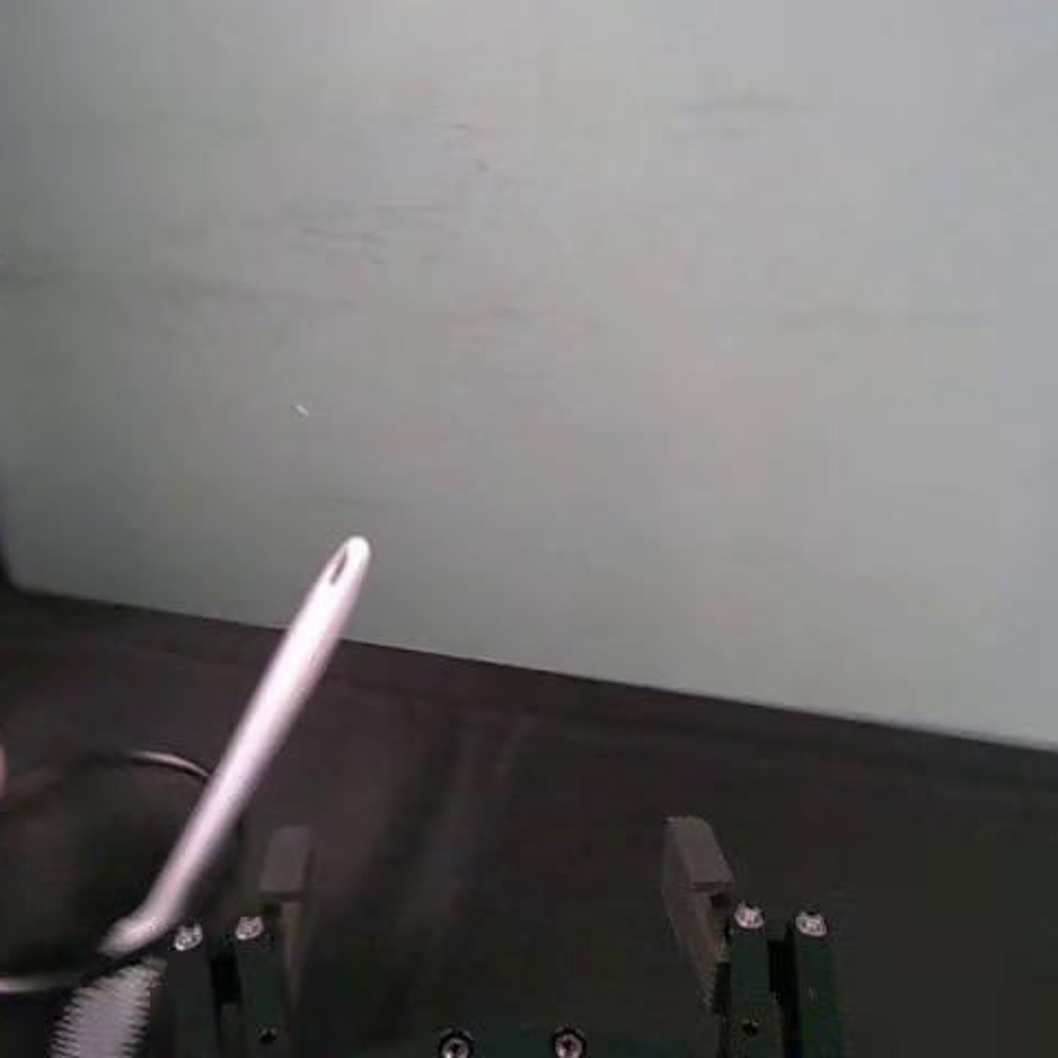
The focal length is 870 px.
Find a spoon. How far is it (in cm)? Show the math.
Position in the image: (278, 704)
Endpoints: (128, 953), (369, 545)
Apparent size = √((369 − 128)² + (953 − 545)²) = 474 px
Real size ≈ 12.7 cm
Distance from the camera = focal length × real size ÷ apparent size = 870 × 12.7 ÷ 474 = 23.3 cm
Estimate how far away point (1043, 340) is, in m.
0.607
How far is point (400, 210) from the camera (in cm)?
70.7
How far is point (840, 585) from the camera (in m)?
0.731
